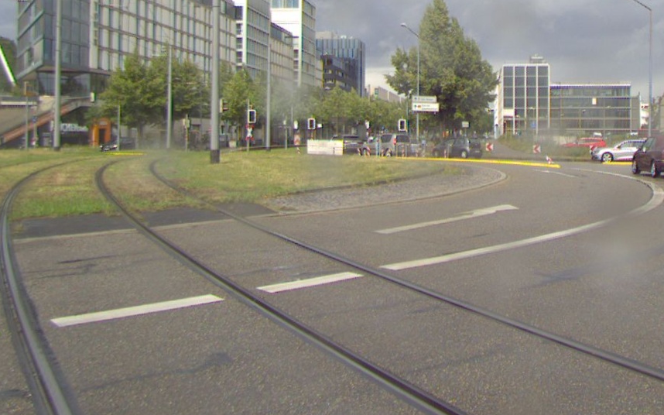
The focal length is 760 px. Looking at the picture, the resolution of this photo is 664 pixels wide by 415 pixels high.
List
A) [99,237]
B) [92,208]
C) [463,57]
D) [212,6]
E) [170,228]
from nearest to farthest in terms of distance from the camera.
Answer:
1. [99,237]
2. [170,228]
3. [92,208]
4. [212,6]
5. [463,57]

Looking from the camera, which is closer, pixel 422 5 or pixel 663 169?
pixel 663 169

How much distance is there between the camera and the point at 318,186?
1615cm

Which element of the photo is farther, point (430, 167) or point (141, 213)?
point (430, 167)

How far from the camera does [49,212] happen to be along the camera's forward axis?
1239 cm

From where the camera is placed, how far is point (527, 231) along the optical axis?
415 inches

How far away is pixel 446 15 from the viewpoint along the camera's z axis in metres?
72.7

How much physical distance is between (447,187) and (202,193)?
17.2 ft

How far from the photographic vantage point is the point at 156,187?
16.8 meters

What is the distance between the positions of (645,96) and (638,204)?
36.8 metres

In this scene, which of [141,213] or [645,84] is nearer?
[141,213]

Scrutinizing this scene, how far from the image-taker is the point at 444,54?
70676 mm

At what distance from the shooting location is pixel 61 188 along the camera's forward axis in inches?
662

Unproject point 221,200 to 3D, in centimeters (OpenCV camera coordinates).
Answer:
(-191, -15, 1408)

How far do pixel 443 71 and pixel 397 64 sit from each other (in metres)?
8.35

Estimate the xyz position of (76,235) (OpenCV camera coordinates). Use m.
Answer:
(-3.17, 0.30, 10.24)

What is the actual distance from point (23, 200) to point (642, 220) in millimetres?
10561

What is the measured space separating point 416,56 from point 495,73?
780cm

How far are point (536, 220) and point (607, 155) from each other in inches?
1417

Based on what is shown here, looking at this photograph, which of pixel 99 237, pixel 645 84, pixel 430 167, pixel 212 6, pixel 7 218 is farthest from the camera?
pixel 645 84

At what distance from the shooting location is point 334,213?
12.5 metres

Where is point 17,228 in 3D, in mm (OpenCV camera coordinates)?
(-4066, 206, 10775)

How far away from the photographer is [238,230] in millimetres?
10579
